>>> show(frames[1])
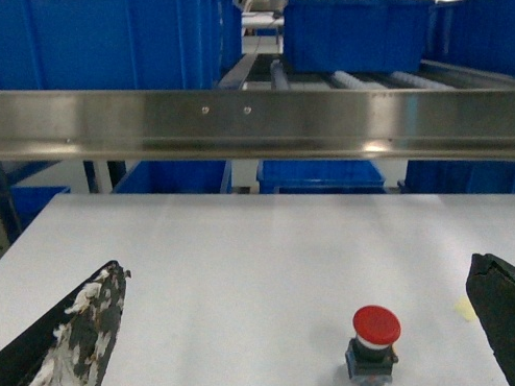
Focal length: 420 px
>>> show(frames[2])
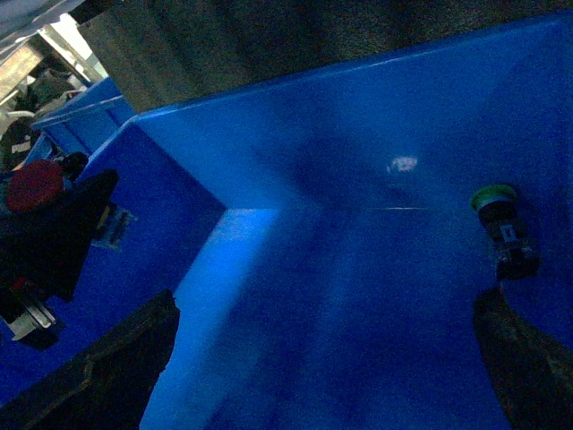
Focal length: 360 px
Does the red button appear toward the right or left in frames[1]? right
